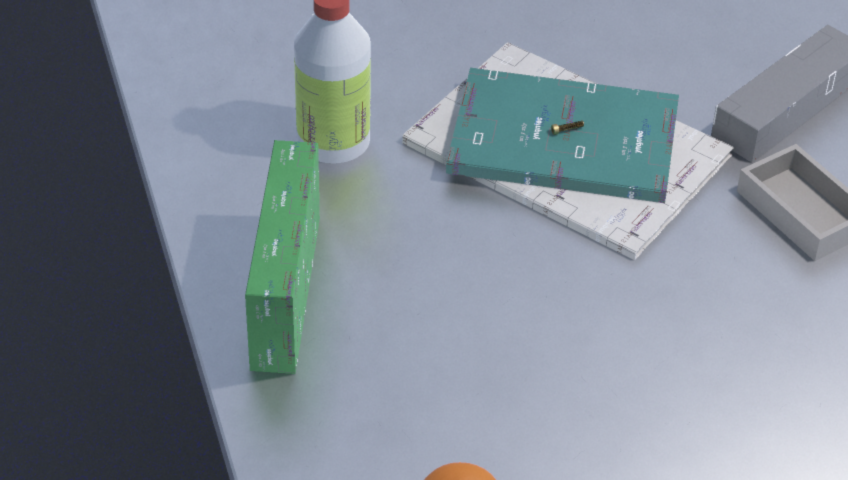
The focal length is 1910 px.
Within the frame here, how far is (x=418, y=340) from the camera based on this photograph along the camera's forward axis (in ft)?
4.977

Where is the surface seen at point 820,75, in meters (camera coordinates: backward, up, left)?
(-1.704, 0.147, -0.354)

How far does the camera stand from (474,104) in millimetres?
1689

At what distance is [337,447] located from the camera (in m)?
1.437

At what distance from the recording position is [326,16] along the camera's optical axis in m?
1.573

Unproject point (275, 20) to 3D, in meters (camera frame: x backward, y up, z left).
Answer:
(-1.805, 0.208, 0.141)

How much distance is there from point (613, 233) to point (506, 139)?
0.440ft

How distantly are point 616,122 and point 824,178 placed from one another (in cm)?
18.6

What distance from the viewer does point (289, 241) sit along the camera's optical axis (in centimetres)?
147.0

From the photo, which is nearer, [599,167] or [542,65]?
[599,167]

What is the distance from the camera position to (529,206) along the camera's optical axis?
162.9cm

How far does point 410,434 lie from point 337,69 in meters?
0.329

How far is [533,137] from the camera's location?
1659mm

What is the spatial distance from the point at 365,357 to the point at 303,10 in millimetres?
447

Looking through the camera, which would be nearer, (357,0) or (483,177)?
(483,177)

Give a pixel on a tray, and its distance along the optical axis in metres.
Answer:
(799,200), 1.639 metres

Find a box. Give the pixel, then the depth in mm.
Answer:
(784, 95), 1683 mm

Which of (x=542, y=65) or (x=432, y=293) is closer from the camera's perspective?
(x=432, y=293)

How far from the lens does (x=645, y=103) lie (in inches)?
66.74
